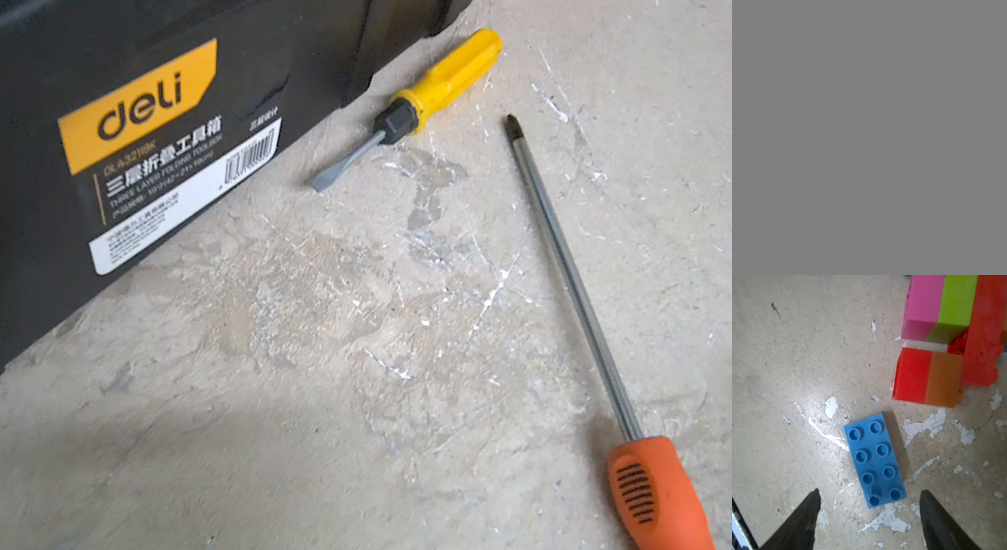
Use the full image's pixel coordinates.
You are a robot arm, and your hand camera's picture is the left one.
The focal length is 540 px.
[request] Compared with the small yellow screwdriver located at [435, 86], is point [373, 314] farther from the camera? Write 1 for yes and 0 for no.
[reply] 0
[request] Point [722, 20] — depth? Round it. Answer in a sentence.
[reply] Point [722, 20] sits 35 cm from the camera.
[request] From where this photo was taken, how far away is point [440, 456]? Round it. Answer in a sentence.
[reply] As far as I can tell, point [440, 456] is 19 cm from the camera.
